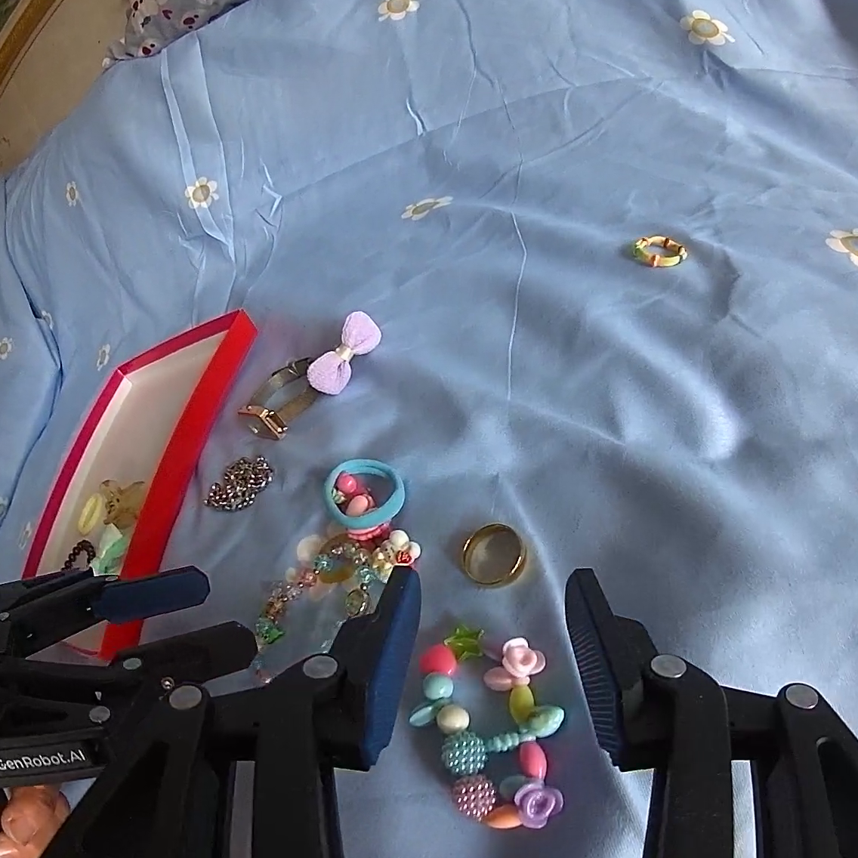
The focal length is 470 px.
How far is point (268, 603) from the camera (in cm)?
18.2
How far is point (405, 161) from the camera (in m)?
0.39
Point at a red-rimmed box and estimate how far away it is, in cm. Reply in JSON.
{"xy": [149, 423], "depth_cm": 33.4}
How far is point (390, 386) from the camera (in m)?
0.24
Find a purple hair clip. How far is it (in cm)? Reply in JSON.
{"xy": [329, 372], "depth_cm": 23.9}
